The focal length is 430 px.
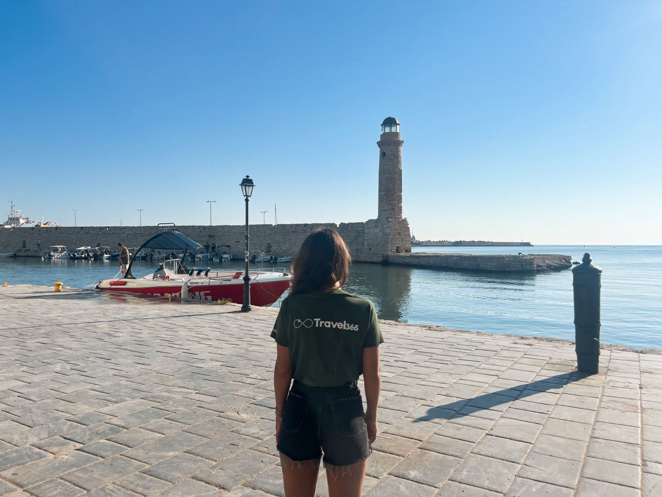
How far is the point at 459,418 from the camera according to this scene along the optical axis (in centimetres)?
344

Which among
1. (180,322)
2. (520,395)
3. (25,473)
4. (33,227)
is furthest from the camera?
(33,227)

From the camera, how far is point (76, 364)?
16.3 ft

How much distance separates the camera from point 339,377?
1.67 meters

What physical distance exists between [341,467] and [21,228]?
6327 cm

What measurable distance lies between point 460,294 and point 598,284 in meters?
16.0

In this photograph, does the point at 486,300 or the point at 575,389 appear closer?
the point at 575,389

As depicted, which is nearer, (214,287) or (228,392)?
(228,392)

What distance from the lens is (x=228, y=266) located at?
36.8 metres

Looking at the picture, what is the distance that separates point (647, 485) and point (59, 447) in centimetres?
370

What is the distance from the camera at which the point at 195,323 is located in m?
7.80

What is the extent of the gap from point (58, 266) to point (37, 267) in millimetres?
1971

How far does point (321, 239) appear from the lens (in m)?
1.79

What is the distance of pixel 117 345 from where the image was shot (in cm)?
595

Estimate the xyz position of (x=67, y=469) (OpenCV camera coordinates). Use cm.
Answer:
(-163, 136, 264)

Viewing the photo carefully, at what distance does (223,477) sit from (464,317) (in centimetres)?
1262

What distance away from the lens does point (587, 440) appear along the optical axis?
3006 millimetres

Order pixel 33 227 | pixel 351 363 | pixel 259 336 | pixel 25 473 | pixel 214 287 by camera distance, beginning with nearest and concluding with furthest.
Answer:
pixel 351 363, pixel 25 473, pixel 259 336, pixel 214 287, pixel 33 227

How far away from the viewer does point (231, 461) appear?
2.73 metres

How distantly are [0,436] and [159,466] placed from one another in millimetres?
1385

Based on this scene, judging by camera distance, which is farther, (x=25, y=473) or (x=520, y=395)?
(x=520, y=395)

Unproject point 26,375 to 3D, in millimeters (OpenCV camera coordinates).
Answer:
(-3237, 1343, 4539)

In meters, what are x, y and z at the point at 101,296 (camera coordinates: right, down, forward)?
(-6.23, 1.31, 11.59)
